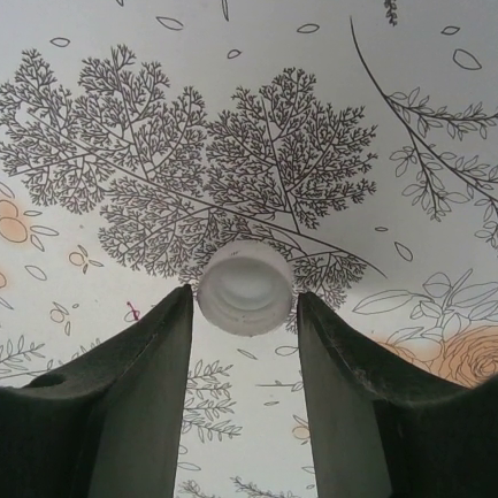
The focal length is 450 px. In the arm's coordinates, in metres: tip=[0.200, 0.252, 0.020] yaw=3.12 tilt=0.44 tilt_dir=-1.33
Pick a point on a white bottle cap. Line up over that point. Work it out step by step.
White bottle cap: at (245, 285)
Spot straight below the gripper: (244, 298)
Error right in the picture ≈ 0.001 m
Error up in the picture ≈ 0.006 m
Picture right, in the arm's axes = (cos(yaw), sin(yaw)) = (cos(3.12), sin(3.12)) = (-1.000, 0.022)
Picture up, in the arm's axes = (-sin(yaw), cos(yaw)) = (-0.022, -1.000)
Move = error right × picture right + error up × picture up = 0.001 × (-1.000, 0.022) + 0.006 × (-0.022, -1.000) = (-0.001, -0.006) m
Goal = tip + move = (0.200, 0.252) + (-0.001, -0.006) = (0.199, 0.246) m
Distance to move = √((-0.001)² + (-0.006)²) = 0.006 m
Already lined up (within 0.02 m)? 0.006 < 0.02, so yes
